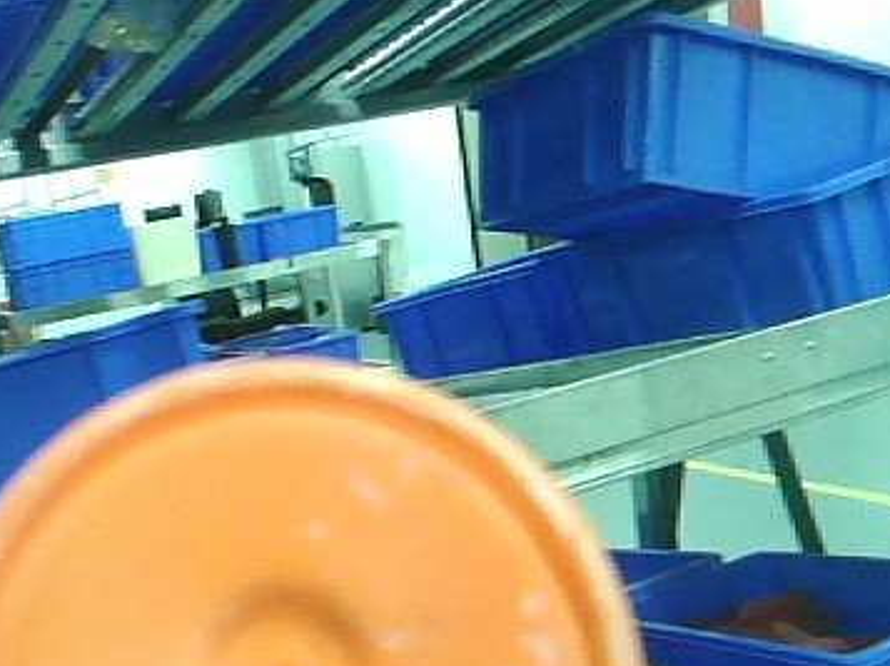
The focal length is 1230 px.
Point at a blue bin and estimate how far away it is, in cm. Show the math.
Position in the image: (664, 120)
Edge pixels: (699, 22), (732, 206)
Span in the image = √((732 - 699)² + (206 - 22)²) = 187 px
Physical span ≈ 20.5 cm
Distance = focal length × physical span / span in the image = 1230 × 20.5 / 187 = 134.8 cm
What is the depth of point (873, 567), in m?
1.60
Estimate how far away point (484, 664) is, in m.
0.08
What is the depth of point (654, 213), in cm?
143.4
